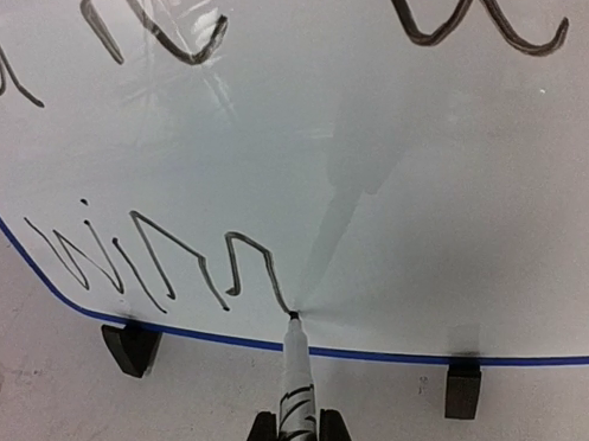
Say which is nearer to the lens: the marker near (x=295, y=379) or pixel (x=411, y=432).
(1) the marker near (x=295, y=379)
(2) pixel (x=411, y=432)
1
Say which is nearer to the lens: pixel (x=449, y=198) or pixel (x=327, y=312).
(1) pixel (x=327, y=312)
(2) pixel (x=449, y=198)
2
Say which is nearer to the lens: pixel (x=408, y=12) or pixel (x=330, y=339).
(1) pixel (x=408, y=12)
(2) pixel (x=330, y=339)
1
